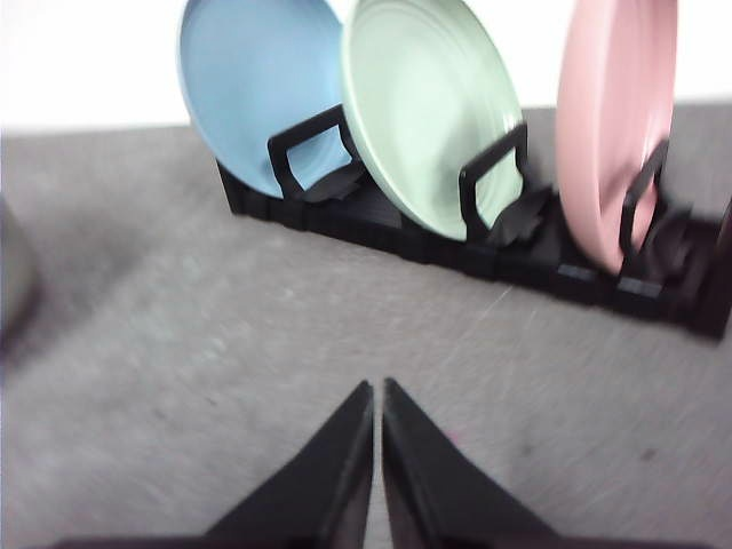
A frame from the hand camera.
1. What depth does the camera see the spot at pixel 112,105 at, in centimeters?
78.5 cm.
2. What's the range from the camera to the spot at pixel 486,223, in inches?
14.5 in.
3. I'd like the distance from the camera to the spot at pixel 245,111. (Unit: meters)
0.450 m.
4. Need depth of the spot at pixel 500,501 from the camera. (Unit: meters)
0.074 m.
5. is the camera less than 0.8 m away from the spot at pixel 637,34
Yep.
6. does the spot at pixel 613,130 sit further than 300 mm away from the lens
Yep.
